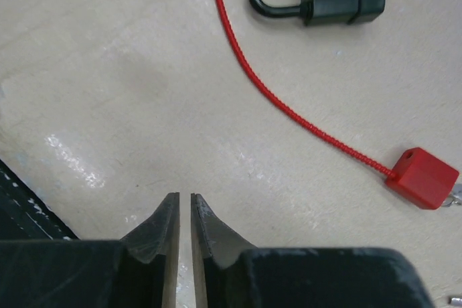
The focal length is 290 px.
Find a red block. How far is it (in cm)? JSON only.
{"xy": [422, 182], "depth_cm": 19.6}
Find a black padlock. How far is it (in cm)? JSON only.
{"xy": [349, 5], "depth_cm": 19.5}
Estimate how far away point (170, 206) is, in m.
0.116
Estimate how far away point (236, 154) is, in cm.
21.9
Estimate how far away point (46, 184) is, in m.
0.223
